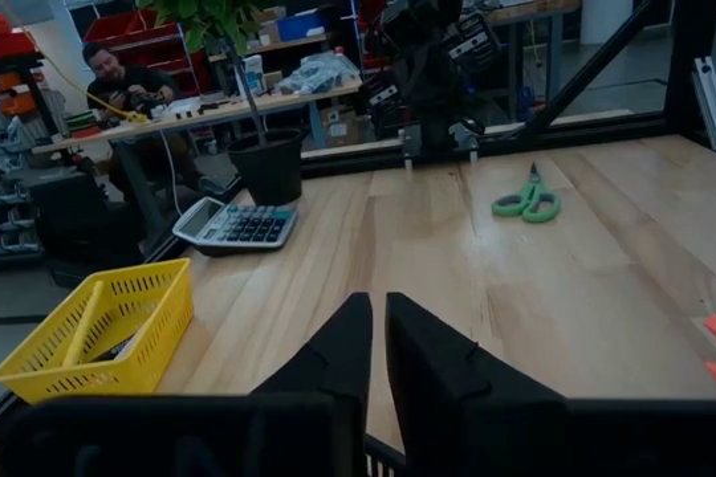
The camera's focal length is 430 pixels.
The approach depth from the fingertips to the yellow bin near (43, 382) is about 16 centimeters.
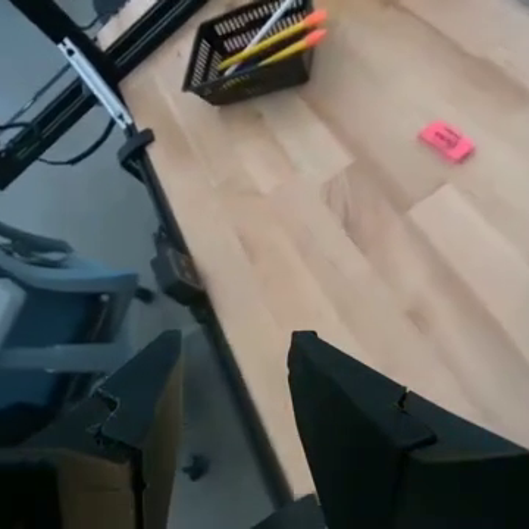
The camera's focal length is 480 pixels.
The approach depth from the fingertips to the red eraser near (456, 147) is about 32 centimeters.
